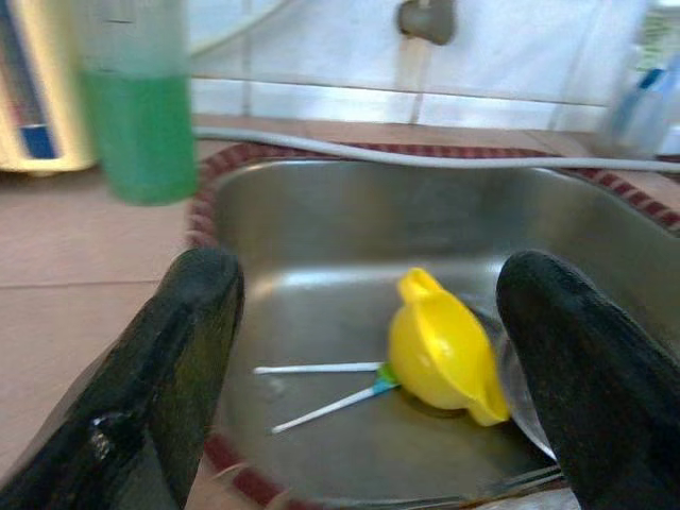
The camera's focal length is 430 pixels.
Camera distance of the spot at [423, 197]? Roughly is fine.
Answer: Approximately 18in.
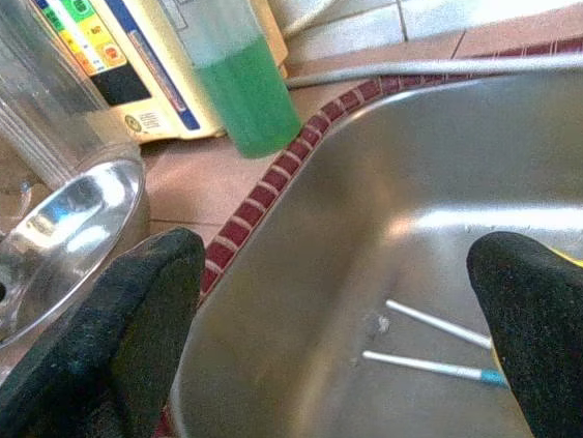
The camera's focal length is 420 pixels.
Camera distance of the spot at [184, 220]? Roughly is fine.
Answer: Approximately 12in.
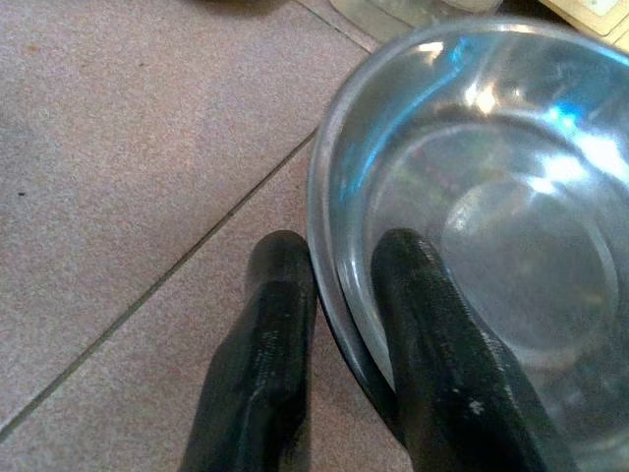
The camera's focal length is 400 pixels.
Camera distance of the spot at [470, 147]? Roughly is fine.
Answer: Approximately 6in.
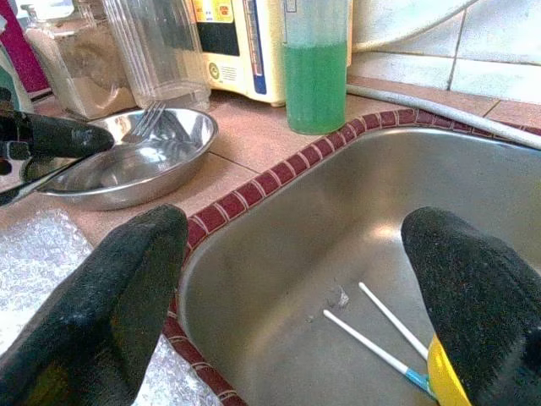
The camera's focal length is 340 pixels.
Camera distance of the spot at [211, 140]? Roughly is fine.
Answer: Approximately 11in.
